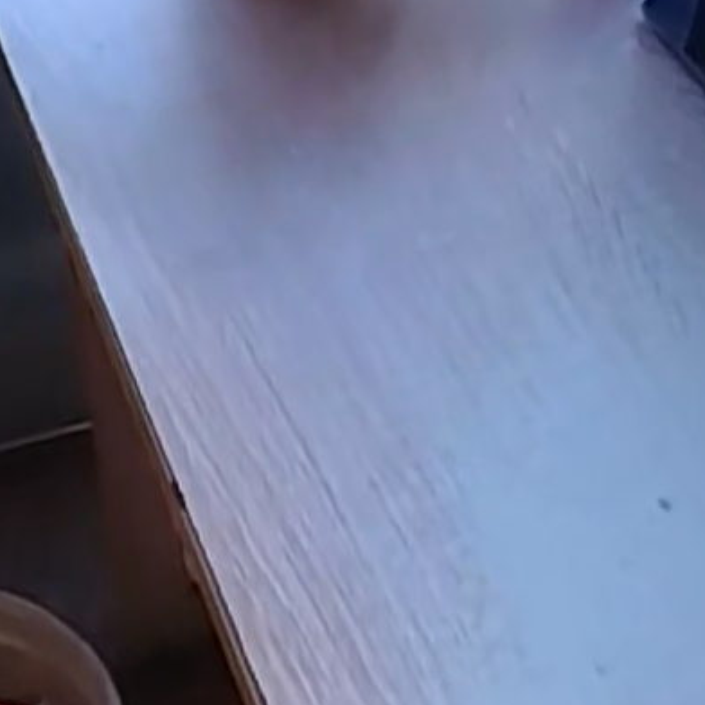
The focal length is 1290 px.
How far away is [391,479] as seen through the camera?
43.3 centimetres

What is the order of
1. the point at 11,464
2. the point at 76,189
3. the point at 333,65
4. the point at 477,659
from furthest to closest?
1. the point at 11,464
2. the point at 333,65
3. the point at 76,189
4. the point at 477,659

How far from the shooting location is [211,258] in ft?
1.64

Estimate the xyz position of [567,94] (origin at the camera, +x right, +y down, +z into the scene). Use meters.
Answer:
(0.096, -0.115, 0.567)

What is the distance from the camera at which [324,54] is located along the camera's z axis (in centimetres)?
58.3

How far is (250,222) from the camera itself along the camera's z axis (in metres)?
0.52

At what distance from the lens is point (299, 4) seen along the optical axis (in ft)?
1.97

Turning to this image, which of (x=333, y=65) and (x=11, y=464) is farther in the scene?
(x=11, y=464)

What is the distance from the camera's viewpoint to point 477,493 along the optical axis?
435 mm

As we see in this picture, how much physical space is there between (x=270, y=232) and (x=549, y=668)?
0.667 ft

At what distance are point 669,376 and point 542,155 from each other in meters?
0.12

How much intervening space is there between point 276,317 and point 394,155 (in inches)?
4.05

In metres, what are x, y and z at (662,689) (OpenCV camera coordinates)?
(0.093, 0.100, 0.397)

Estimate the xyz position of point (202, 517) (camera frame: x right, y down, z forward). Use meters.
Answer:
(-0.047, 0.051, 0.422)

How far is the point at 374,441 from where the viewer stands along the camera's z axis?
1.458 feet

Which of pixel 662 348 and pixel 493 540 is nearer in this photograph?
pixel 493 540

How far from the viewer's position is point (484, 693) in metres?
0.39

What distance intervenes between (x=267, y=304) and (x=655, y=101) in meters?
0.20

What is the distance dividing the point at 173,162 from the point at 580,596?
0.25 meters

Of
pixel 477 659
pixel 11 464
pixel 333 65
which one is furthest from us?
pixel 11 464

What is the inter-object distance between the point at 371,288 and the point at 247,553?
118 mm

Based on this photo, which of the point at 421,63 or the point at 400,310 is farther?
the point at 421,63

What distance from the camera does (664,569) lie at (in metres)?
0.42
